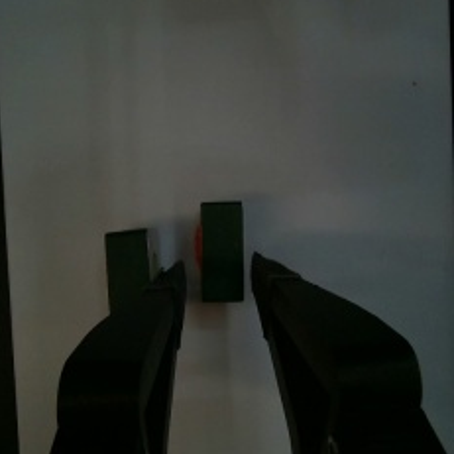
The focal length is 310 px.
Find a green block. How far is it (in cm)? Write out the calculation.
Location: (223, 268)
Endpoints: (203, 252), (242, 252)
Span in pixels = 242 - 203 = 39 px
Real span ≈ 2.0 cm
Depth = focal length · real span / span in pixels = 310 · 2.0 / 39 = 15.9 cm
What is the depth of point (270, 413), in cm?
19.1
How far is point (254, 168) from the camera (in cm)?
18.9
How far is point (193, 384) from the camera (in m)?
0.191
